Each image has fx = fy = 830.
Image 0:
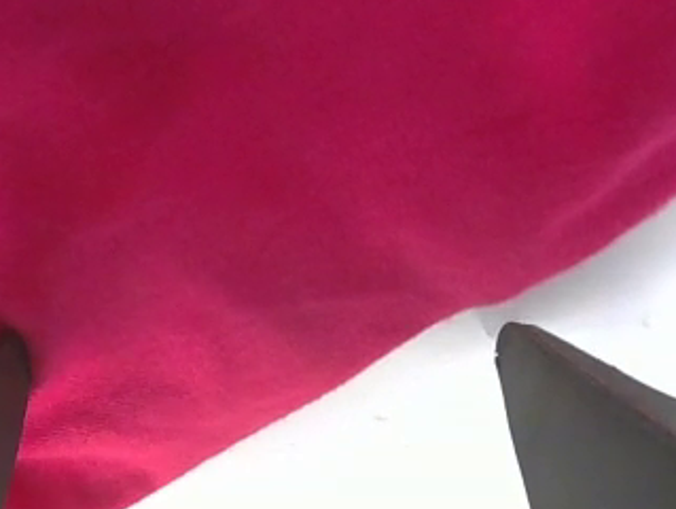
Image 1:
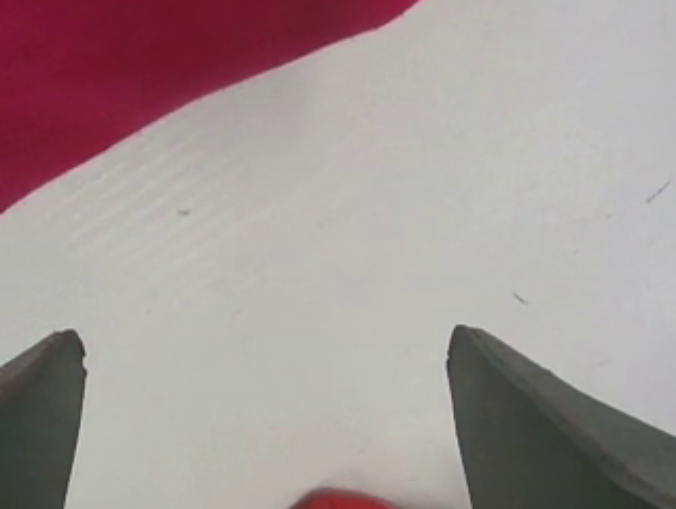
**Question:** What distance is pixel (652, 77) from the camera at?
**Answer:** Roughly 28.7cm from the viewpoint.

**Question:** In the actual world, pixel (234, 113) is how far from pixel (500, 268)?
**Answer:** 14.1cm

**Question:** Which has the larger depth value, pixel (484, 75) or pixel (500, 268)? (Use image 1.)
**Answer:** It's pixel (500, 268).

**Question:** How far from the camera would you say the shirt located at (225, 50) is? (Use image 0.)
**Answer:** It's roughly 12.0cm from the lens.

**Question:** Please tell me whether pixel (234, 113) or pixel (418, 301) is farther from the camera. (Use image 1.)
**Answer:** Pixel (418, 301) lies farther out.

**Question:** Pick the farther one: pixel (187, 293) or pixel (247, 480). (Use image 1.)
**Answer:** Pixel (247, 480) is deeper.

